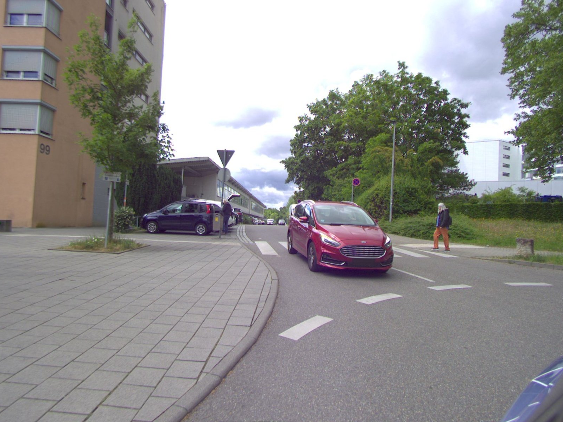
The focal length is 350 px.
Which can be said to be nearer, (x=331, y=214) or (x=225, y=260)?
(x=225, y=260)

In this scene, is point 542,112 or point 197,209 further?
point 542,112

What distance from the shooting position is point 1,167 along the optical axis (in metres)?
17.3

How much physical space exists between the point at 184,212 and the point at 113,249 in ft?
21.4

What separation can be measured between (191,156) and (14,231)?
30074mm

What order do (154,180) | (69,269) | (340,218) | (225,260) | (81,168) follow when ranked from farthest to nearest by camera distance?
(81,168), (154,180), (340,218), (225,260), (69,269)

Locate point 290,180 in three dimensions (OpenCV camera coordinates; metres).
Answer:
(1.04, -3.60, 43.45)

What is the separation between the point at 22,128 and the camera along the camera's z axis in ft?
57.6

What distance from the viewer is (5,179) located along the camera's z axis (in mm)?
17247

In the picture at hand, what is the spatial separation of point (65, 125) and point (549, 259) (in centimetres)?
2281

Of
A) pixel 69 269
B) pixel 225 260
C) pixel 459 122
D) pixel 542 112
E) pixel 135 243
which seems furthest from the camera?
pixel 459 122

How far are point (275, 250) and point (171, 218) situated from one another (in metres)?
6.88

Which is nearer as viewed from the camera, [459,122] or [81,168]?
[81,168]

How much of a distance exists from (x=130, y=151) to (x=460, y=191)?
50.6 meters

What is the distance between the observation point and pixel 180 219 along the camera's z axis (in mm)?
15868

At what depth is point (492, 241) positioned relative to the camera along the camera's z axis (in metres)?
15.4

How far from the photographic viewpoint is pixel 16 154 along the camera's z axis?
1729cm

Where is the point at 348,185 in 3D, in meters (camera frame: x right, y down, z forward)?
(5.86, -2.14, 30.97)

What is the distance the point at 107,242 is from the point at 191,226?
6405 mm

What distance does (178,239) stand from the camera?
13.1 metres

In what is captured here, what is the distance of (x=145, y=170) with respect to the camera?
17.8 m

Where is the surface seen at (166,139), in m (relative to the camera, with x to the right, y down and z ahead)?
(-3.89, -2.32, 11.58)

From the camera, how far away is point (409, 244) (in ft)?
45.5
